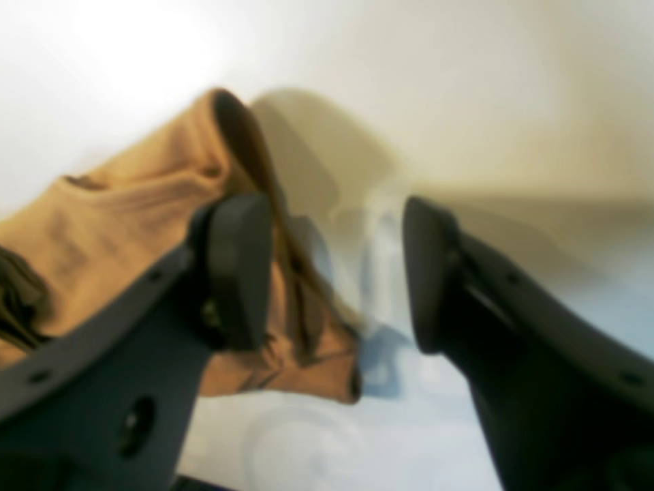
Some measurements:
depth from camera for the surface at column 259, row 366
0.170 m
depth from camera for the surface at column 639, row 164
0.107 m
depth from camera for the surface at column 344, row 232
0.154 m
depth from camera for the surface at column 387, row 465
0.204 m
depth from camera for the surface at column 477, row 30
0.108 m
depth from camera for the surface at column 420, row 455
0.193 m
